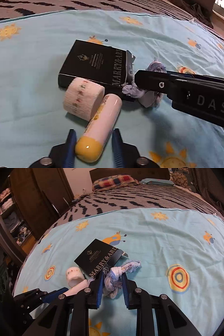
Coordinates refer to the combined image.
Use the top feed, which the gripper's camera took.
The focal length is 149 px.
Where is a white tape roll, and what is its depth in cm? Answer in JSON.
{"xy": [82, 99], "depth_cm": 11.9}
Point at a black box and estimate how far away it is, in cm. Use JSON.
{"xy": [97, 66], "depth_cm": 16.0}
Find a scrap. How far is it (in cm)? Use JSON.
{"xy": [150, 95], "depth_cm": 14.1}
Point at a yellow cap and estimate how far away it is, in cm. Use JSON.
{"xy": [89, 148], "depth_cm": 10.3}
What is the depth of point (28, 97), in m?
0.143
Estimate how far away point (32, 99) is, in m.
0.142
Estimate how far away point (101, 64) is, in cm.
16.4
